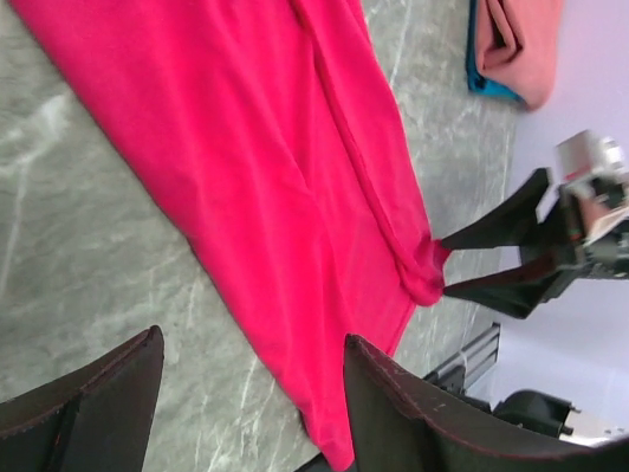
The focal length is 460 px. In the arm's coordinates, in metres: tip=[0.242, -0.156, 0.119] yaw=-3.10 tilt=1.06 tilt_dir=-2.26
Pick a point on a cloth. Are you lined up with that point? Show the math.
Cloth: at (252, 115)
Going straight down, the gripper lands at: (83, 296)
Gap right in the image ≈ 0.098 m
Gap up in the image ≈ 0.094 m
Image right, in the arm's axes = (cos(yaw), sin(yaw)) = (cos(-3.10), sin(-3.10)) = (-0.999, -0.042)
Image up, in the arm's axes = (-sin(yaw), cos(yaw)) = (0.042, -0.999)
Move = gap right × image right + gap up × image up = 0.098 × (-0.999, -0.042) + 0.094 × (0.042, -0.999) = (-0.094, -0.098) m
Target = tip + move = (0.242, -0.156) + (-0.094, -0.098) = (0.148, -0.254) m
Distance to move = √((-0.094)² + (-0.098)²) = 0.136 m
Lined up (within 0.02 m)? 0.136 ≥ 0.02, so no
